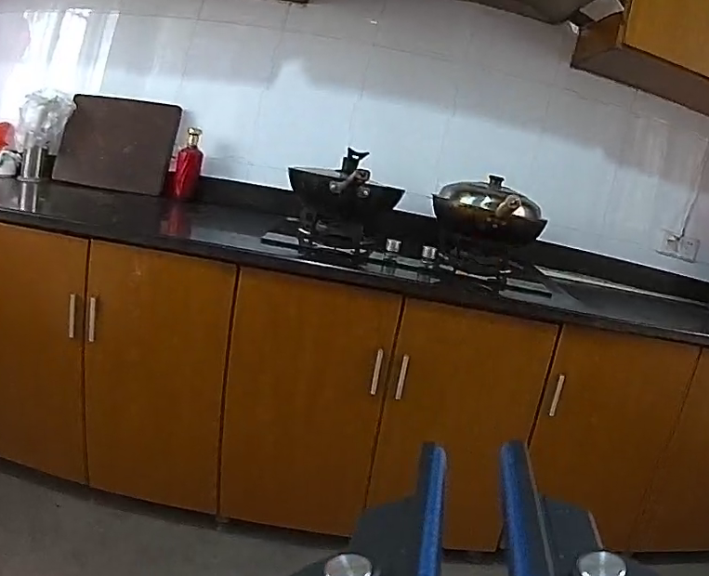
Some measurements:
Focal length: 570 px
Operator: How far does the surface at (701, 332) sit from the surface at (541, 8)? Reply in plain English.
Robot: Between the surface at (541, 8) and the surface at (701, 332), the distance is 1.06 metres.
Operator: depth of the surface at (2, 426)
Reply in plain English.
Robot: From the look of it, the surface at (2, 426) is 1.31 metres from the camera.
Operator: Quick one: the surface at (146, 66) nearer the lens than the surface at (701, 332)? True or false?
Robot: false
